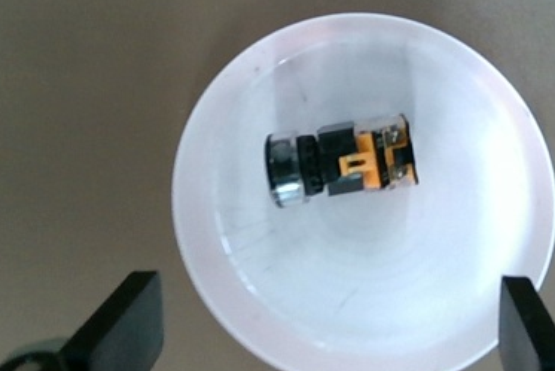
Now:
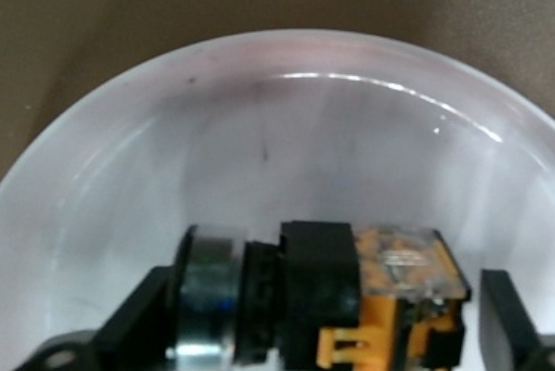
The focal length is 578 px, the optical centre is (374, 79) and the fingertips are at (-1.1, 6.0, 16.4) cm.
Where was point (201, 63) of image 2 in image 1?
[258, 56]
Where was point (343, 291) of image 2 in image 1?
[346, 138]
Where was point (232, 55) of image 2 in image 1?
[273, 47]
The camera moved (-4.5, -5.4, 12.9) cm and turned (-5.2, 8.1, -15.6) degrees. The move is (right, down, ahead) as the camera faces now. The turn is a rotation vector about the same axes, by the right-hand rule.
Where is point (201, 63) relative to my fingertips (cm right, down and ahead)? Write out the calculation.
Same point in image 1: (258, 56)
Lens distortion: small
Corrected for the turn = (258, 56) rotated by (5.2, -8.1, 15.6) degrees = (188, -42)
Disparity in y = -42 - 63 = -105 px
Pixels from centre = -42 - 79 = -121 px
Depth = (focal length * move down - pixels from centre * move ahead) / disparity = (578 * (-5.4) - (-121) * 12.9) / (-105) = (-3121.2 - (-1560.9)) / (-105) = -1560.3 / (-105) = 14.9 cm
Right of the camera = (x - centre x) * depth / focal length = (201 - 374) * 14.9 / 578 = -4.5 cm
Down from the camera = (y - centre y) * depth / focal length = (63 - 79) * 14.9 / 578 = -0.4 cm
From the fingertips = (right, down, depth) - fingertips = (-4.5, -0.4, 14.9) - (-1.1, 6.0, 16.4) = (-3.4, -6.4, -1.5) cm
Is that point where the fingertips would close? no
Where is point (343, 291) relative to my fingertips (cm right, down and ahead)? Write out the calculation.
Same point in image 1: (346, 138)
Lens distortion: small
Corrected for the turn = (346, 138) rotated by (5.2, -8.1, 15.6) degrees = (256, 65)
Disparity in y = 65 - 291 = -226 px
Pixels from centre = 65 - 79 = -14 px
Depth = (focal length * move down - pixels from centre * move ahead) / disparity = (578 * (-5.4) - (-14) * 12.9) / (-226) = (-3121.2 - (-180.6)) / (-226) = -2940.6 / (-226) = 13.0 cm
Right of the camera = (x - centre x) * depth / focal length = (343 - 374) * 13.0 / 578 = -0.7 cm
Down from the camera = (y - centre y) * depth / focal length = (291 - 79) * 13.0 / 578 = 4.8 cm
From the fingertips = (right, down, depth) - fingertips = (-0.7, 4.8, 13.0) - (-1.1, 6.0, 16.4) = (0.4, -1.2, -3.4) cm
Is that point where the fingertips would close? maybe
